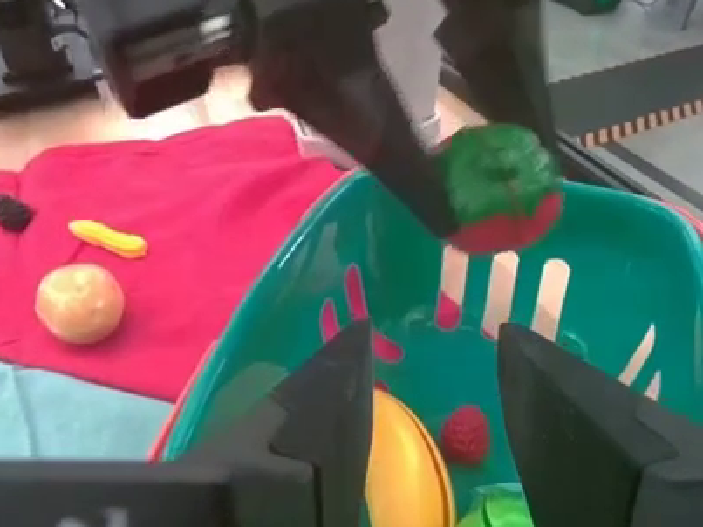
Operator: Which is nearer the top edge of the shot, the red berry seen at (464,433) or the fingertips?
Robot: the fingertips
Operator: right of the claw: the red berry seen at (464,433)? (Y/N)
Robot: Y
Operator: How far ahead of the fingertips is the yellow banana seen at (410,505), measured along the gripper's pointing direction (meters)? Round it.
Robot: around 0.07 meters
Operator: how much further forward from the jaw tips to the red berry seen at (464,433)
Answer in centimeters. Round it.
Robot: around 12 centimeters
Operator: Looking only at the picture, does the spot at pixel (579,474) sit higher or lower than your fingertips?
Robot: lower
